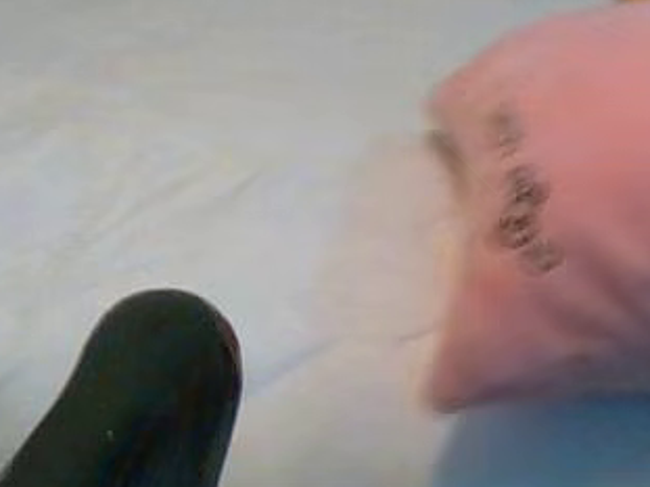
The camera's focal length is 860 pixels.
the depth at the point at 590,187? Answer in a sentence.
From where the picture was taken, the point at 590,187 is about 13.9 inches away.
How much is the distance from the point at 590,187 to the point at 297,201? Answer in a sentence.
distance from the point at 590,187 to the point at 297,201 is roughly 10.2 inches
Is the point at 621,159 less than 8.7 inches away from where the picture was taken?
No
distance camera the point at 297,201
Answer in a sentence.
The photo places the point at 297,201 at a depth of 22.8 inches.
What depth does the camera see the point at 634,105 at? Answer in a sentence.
From where the picture was taken, the point at 634,105 is about 15.2 inches away.
